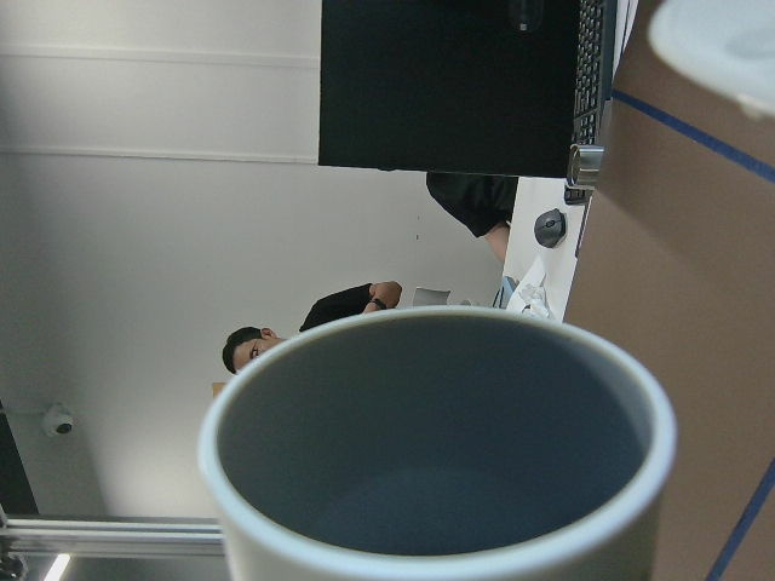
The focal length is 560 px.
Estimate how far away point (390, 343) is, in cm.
13.6
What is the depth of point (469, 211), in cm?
179.6
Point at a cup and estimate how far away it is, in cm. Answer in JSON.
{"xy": [426, 442], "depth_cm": 14.1}
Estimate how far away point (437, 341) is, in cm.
13.6
